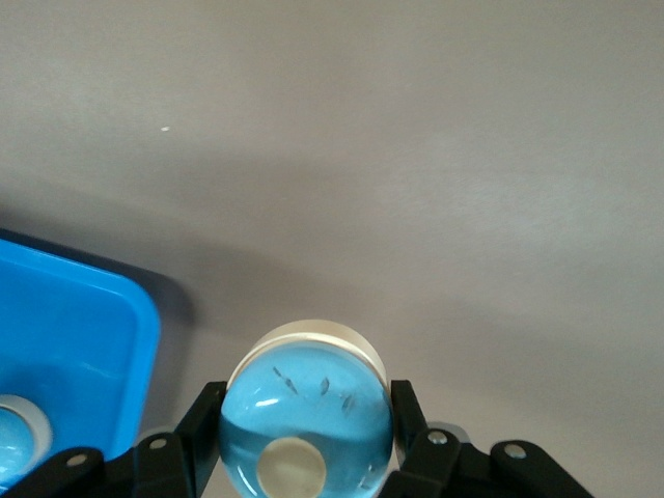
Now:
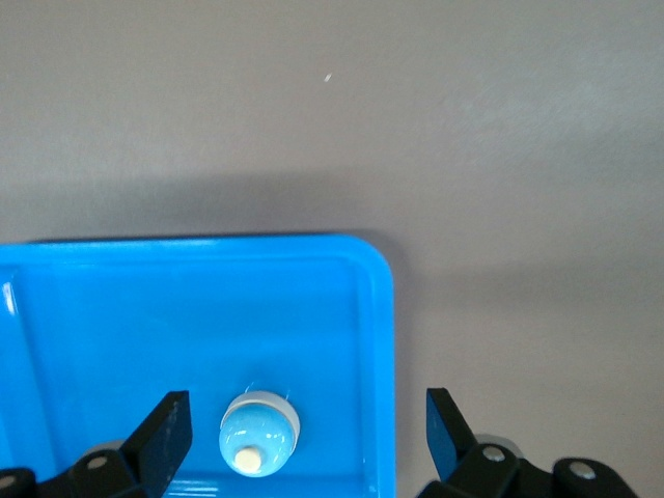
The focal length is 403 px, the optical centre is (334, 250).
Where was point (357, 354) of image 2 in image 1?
[124, 387]
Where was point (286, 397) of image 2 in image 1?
[43, 408]
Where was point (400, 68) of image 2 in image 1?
[232, 144]
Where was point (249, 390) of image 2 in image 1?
[9, 392]
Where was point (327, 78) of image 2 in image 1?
[165, 128]
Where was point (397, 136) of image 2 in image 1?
[214, 201]
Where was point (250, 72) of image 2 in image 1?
[96, 96]
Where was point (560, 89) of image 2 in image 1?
[364, 211]
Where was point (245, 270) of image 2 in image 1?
[38, 275]
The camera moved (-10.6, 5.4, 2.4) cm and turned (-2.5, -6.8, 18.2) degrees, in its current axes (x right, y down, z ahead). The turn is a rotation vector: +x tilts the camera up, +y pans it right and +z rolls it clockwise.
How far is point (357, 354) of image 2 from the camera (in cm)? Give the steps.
Match in image 1: (124, 387)
Lens distortion: small
Corrected for the turn = (124, 387) rotated by (2.5, 6.8, -18.2) degrees = (230, 410)
Disparity in x = 230 - 357 = -127 px
Pixels from centre = 230 - 334 = -104 px
Depth = (focal length * move right - pixels from centre * move ahead) / disparity = (403 * (-10.6) - (-104) * 2.4) / (-127) = (-4271.8 - (-249.6)) / (-127) = -4022.2 / (-127) = 31.7 cm
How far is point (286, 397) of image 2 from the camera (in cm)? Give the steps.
Match in image 1: (43, 408)
Lens distortion: small
Corrected for the turn = (43, 408) rotated by (2.5, 6.8, -18.2) degrees = (168, 447)
Disparity in x = 168 - 286 = -118 px
Pixels from centre = 168 - 334 = -166 px
Depth = (focal length * move right - pixels from centre * move ahead) / disparity = (403 * (-10.6) - (-166) * 2.4) / (-118) = (-4271.8 - (-398.4)) / (-118) = -3873.4 / (-118) = 32.8 cm
